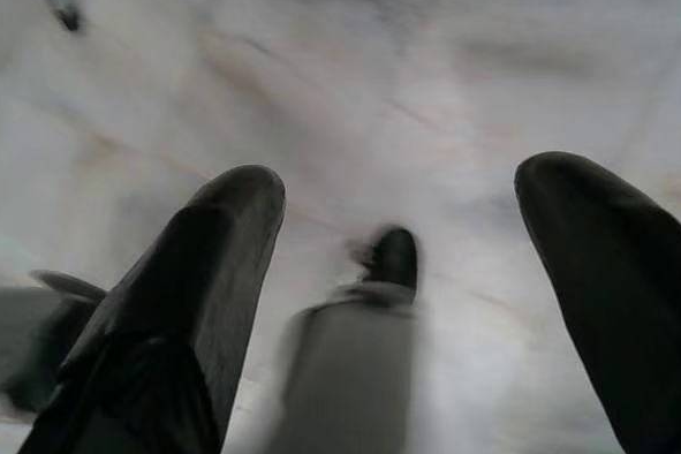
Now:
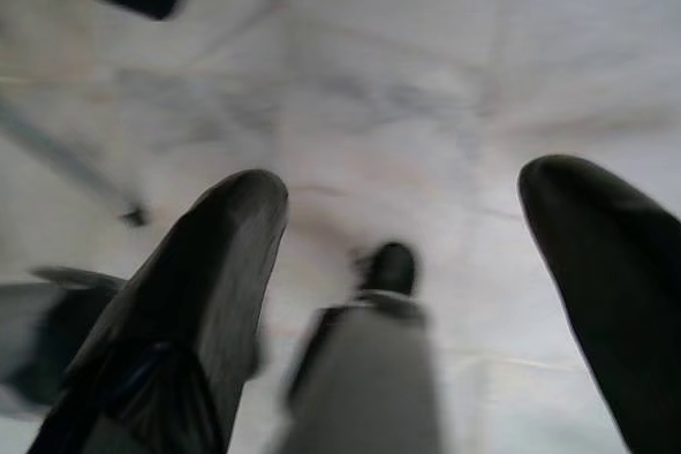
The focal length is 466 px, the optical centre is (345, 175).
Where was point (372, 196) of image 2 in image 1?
[297, 63]
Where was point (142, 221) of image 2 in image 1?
[77, 27]
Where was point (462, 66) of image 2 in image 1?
out of view
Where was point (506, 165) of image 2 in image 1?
[429, 70]
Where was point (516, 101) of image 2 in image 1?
[456, 13]
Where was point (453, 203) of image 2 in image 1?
[369, 90]
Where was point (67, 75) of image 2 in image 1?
out of view
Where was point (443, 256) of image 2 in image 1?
[344, 136]
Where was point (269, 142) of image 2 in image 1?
out of view
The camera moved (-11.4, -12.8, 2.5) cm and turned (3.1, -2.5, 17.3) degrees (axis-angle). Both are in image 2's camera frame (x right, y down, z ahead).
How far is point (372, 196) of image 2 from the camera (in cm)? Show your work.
Match in image 1: (297, 63)
Lens distortion: small
Corrected for the turn = (297, 63) rotated by (-3.1, 2.5, -17.3) degrees = (291, 105)
Shift in y = 105 - 196 = -91 px
Pixels from centre = 105 - 175 = -70 px
Depth = (focal length × move down - pixels from centre × move ahead) / shift = (466 × (-12.8) - (-70) × 2.5) / (-91) = (-5964.8 - (-175)) / (-91) = -5789.8 / (-91) = 63.6 cm
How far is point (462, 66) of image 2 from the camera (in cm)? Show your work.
Match in image 1: out of view, so can't triangulate
Depth by eye ≈ 62.4 cm
